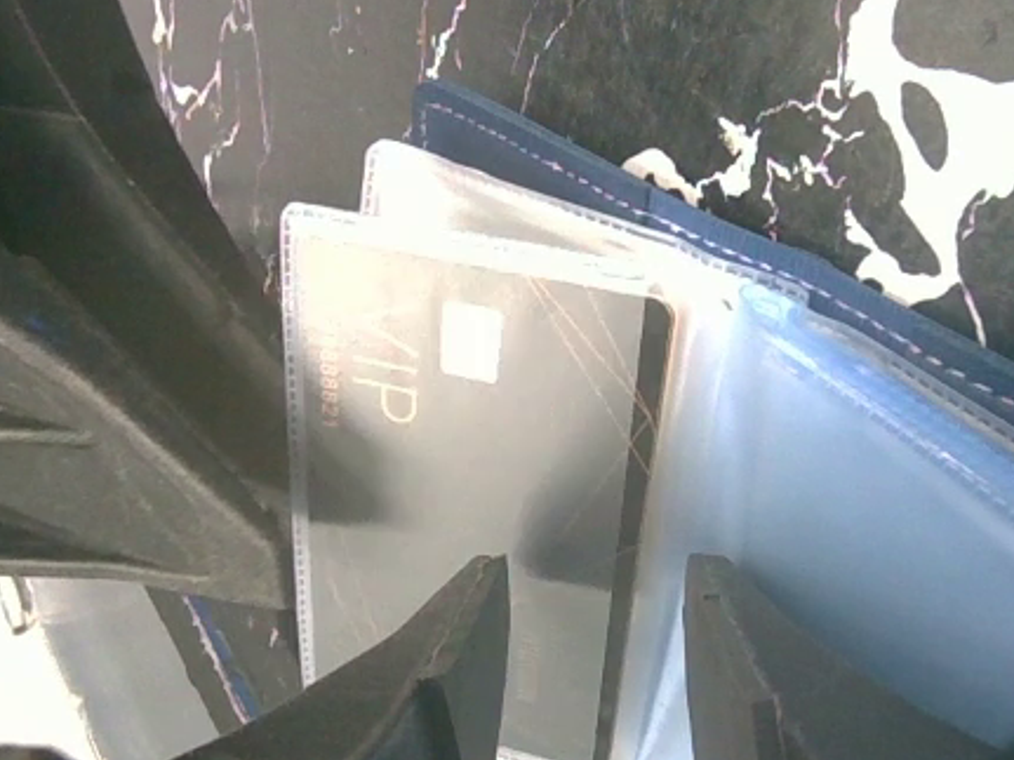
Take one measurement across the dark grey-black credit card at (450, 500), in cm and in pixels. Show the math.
Physical span ≈ 5.0 cm
Endpoints: (297, 478), (637, 528)
Span in pixels = √((637 − 297)² + (528 − 478)²) = 344 px
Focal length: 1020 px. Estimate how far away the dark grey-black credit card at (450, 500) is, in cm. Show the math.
Depth = focal length × physical span / span in pixels = 1020 × 5.0 / 344 = 14.8 cm
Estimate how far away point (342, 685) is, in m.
0.09
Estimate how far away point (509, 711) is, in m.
0.17
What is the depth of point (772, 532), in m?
0.13
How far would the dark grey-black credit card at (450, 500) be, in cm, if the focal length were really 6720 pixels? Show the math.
Depth = focal length × physical span / span in pixels = 6720 × 5.0 / 344 = 97.7 cm
